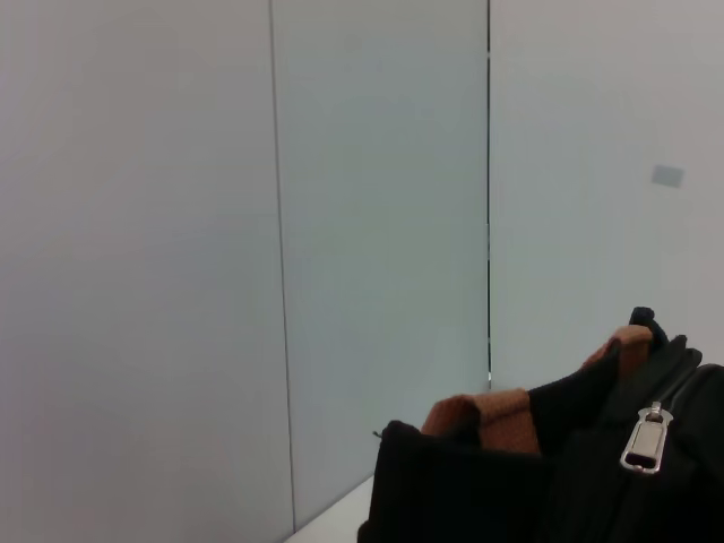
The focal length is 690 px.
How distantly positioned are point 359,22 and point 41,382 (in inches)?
17.25

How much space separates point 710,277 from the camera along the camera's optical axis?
2.448 ft

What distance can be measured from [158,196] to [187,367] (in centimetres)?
13.5

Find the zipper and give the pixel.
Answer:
(645, 439)

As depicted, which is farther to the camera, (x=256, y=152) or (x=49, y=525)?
(x=256, y=152)

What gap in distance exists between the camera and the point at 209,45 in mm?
544

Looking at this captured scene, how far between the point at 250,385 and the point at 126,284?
0.154 metres

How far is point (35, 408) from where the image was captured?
1.476ft

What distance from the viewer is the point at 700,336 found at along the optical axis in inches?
29.95

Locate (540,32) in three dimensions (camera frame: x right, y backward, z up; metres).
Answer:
(0.215, -0.804, 0.281)

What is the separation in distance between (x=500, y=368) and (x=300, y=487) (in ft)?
1.126

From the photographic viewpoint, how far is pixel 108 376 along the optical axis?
19.28 inches

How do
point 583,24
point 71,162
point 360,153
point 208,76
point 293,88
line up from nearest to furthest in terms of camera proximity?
point 71,162 → point 208,76 → point 293,88 → point 360,153 → point 583,24

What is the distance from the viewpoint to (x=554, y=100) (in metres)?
0.807

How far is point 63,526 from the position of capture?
473 mm

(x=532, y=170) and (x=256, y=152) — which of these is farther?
(x=532, y=170)

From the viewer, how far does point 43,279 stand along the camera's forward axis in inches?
17.69

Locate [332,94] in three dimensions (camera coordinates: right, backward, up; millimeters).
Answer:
(-21, -652, 170)
